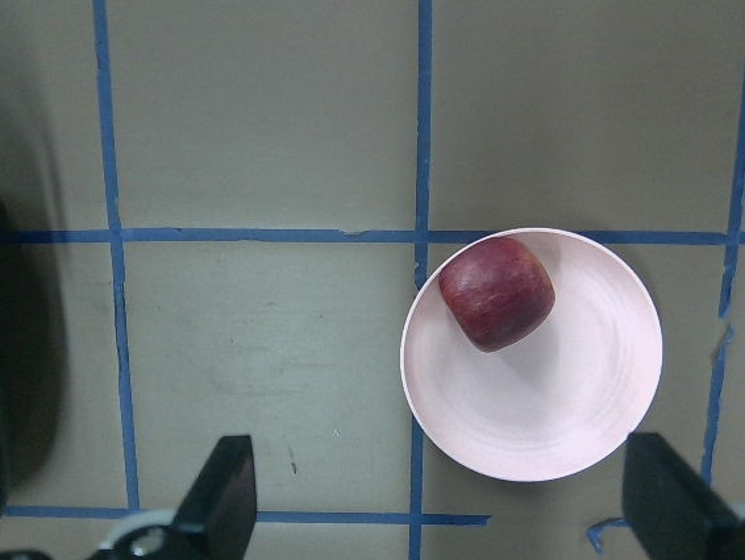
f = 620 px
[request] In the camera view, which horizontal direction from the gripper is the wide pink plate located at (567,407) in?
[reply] Right
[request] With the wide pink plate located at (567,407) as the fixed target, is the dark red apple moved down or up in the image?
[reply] Down
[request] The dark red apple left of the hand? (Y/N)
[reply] N
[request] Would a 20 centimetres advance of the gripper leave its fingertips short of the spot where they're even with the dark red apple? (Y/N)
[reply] Y
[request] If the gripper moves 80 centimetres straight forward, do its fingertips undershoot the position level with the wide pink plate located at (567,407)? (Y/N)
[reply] N
